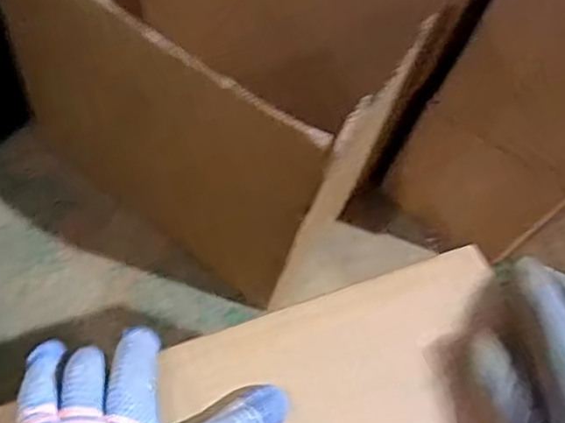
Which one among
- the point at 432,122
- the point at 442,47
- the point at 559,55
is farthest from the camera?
the point at 432,122

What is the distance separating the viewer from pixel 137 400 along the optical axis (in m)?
0.30

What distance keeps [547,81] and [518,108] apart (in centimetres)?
4.2

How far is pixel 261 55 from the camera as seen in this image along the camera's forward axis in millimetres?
739

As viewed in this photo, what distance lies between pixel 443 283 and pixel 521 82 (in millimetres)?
244

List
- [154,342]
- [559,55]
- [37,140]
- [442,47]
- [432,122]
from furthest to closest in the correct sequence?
[37,140] → [432,122] → [442,47] → [559,55] → [154,342]

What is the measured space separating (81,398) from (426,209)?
53.6cm

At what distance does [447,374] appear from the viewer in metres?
0.35

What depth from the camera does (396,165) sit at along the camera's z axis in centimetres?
73.3

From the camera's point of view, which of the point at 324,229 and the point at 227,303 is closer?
the point at 227,303

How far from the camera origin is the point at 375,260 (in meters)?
0.74

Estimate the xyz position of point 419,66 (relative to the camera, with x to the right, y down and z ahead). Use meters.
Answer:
(0.128, -0.138, 0.614)

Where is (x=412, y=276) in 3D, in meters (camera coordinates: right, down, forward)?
(0.076, 0.038, 0.400)

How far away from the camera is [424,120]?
65.5cm

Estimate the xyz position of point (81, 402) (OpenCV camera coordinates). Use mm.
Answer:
(-93, 88, 294)

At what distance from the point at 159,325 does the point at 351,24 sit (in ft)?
1.21

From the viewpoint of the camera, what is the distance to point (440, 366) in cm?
35.7

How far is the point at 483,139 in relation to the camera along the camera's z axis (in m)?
0.63

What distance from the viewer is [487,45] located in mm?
551

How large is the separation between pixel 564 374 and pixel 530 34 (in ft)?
0.96

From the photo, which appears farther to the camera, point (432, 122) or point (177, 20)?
point (177, 20)

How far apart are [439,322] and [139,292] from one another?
15.34 inches
